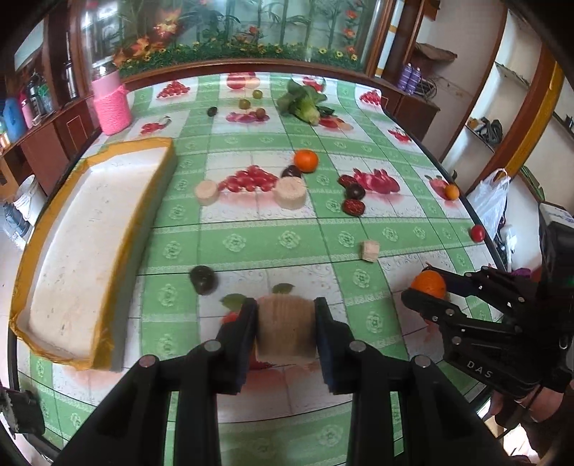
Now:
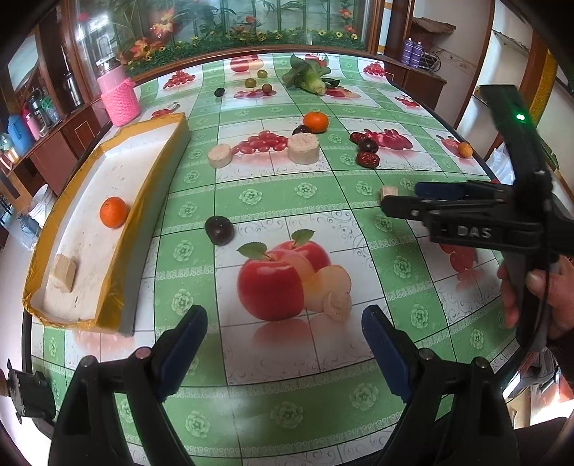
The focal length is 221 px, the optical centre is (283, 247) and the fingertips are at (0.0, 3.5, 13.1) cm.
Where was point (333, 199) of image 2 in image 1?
[315, 250]
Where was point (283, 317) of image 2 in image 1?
[260, 367]
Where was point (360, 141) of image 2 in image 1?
[348, 186]
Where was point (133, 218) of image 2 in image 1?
[122, 256]
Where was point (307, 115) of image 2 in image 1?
[298, 152]
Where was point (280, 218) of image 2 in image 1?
[261, 269]
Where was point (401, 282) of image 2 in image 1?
[372, 336]
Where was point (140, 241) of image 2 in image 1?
[127, 281]
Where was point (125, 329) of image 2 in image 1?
[115, 367]
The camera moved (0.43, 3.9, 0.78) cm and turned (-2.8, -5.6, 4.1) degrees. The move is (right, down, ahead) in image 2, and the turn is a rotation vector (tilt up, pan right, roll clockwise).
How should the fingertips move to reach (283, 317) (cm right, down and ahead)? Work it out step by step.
Match in image 1: (260, 367)
Lens distortion: too large to triangulate
Estimated depth ≈ 16.0 cm
Right of the camera ≈ 0.0 cm
Down from the camera ≈ 5.3 cm
From the fingertips = (right, down, depth) - fingertips = (0.0, 5.3, 16.0) - (0.0, 3.5, 13.1) = (0.0, 1.8, 2.9) cm
Between the fingers? no
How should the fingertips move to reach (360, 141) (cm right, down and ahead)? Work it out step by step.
Match in image 1: (348, 186)
Lens distortion: too large to triangulate
Estimated depth ≈ 25.3 cm
Right of the camera ≈ 10.1 cm
Down from the camera ≈ -13.9 cm
From the fingertips = (right, down, depth) - fingertips = (10.1, -13.9, 25.3) - (0.0, 3.5, 13.1) = (10.1, -17.4, 12.2) cm
Between the fingers? no
